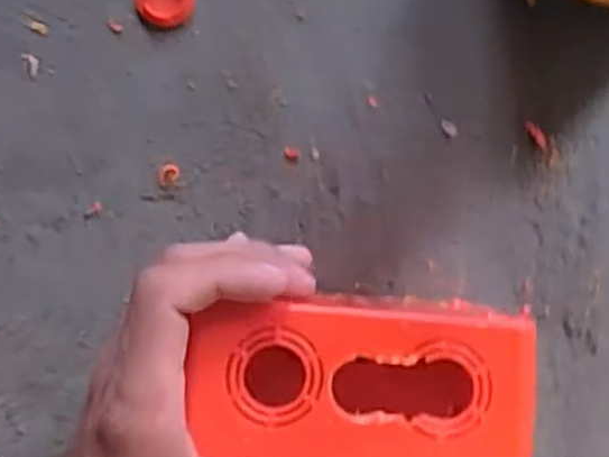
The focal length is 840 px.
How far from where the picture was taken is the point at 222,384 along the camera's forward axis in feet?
0.953

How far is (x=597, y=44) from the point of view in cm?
39.5

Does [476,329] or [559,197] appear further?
[559,197]

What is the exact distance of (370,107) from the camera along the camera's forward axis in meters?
0.400

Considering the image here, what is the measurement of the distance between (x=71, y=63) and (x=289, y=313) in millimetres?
190

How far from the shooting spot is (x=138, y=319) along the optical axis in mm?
271

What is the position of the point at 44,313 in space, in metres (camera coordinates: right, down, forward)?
(-0.122, 0.039, 0.414)

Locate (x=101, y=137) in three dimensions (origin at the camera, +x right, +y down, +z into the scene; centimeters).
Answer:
(-9.6, -4.4, 41.0)

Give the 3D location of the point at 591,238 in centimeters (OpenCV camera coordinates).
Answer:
(13.9, 0.5, 40.0)

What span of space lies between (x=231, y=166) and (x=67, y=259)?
0.088 m

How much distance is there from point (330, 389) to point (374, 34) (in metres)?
0.183

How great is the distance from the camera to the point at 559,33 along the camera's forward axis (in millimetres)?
395

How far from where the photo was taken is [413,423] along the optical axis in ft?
0.942

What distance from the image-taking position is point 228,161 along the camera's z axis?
0.408m

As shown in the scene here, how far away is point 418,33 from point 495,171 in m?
0.076

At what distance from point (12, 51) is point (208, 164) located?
10.5cm

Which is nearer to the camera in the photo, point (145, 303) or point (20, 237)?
point (145, 303)

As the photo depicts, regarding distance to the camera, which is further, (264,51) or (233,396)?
(264,51)

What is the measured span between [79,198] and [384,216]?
0.145 m

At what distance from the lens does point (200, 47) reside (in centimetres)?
40.4

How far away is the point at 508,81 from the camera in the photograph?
1.302 ft
